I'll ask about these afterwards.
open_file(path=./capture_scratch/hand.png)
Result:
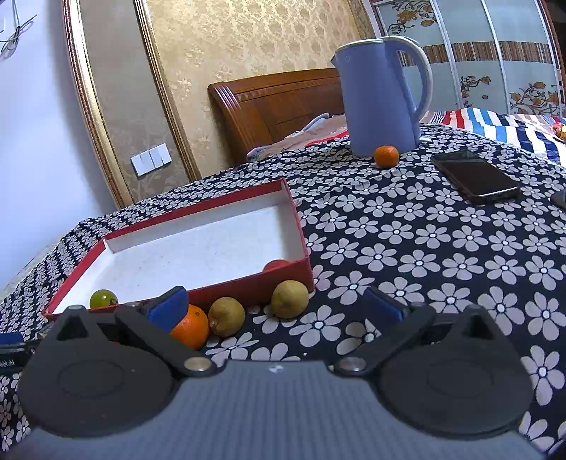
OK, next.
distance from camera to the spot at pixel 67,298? 0.268 meters
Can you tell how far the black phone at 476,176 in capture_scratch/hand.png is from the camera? 0.264 meters
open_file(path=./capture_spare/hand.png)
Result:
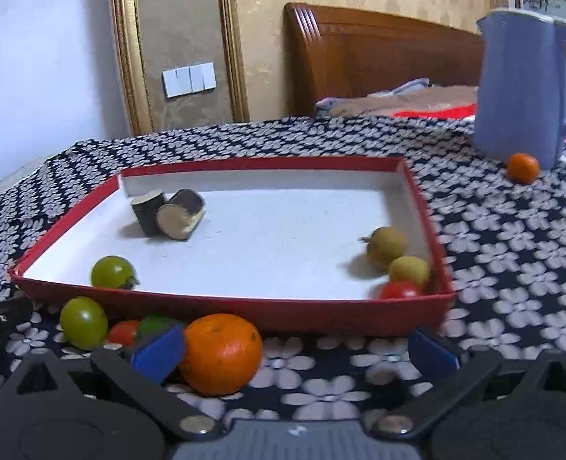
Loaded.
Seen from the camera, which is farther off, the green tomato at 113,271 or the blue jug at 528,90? the blue jug
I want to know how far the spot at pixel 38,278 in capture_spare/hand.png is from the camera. 0.240 meters
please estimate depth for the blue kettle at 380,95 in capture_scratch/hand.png 0.424 meters
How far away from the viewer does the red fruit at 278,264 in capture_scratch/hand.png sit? 0.210 meters
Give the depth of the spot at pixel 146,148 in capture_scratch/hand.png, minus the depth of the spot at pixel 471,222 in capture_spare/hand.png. 0.771 meters
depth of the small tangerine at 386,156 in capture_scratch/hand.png 0.396 meters
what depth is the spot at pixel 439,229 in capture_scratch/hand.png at 0.220 meters
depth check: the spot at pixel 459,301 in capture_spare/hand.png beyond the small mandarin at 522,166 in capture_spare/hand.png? no
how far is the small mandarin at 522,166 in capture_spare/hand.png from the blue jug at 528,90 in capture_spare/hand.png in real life 0.130 meters
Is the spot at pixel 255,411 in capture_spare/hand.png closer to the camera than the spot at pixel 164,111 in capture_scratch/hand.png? yes
